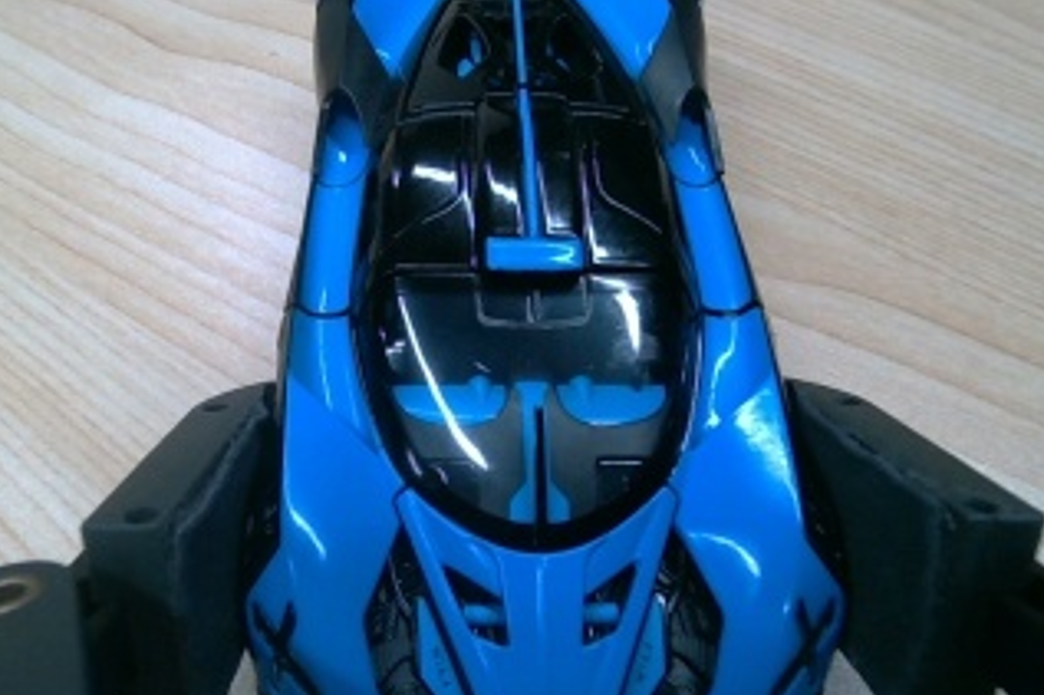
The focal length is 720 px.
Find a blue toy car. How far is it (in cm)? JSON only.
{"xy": [545, 597], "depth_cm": 6.8}
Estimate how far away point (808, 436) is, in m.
0.081
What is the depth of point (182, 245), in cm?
13.3
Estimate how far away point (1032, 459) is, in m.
0.113
